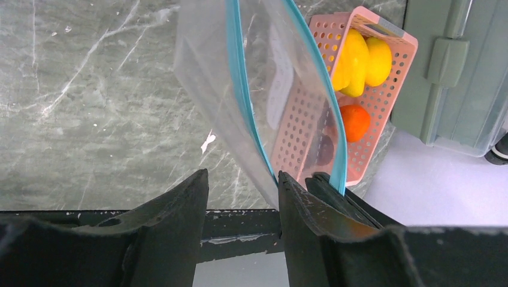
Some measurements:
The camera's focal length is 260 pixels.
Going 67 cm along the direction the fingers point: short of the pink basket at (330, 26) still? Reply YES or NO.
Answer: NO
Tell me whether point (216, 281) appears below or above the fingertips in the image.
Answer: below
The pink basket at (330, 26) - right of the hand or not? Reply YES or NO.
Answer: YES
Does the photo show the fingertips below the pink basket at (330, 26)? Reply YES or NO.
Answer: YES
